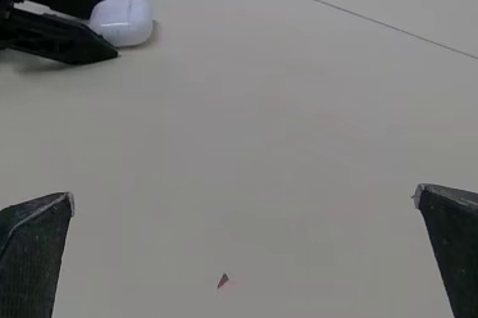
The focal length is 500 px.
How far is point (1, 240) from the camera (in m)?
0.074
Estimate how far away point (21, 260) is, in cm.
7.6
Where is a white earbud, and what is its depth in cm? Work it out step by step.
Pixel: (122, 19)
Endpoints: (89, 22), (151, 22)
Span in the image = 151 − 89 = 62 px
Actual span ≈ 4.4 cm
Distance = focal length × actual span / span in the image = 500 × 4.4 / 62 = 35.5 cm
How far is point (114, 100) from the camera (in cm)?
30.2
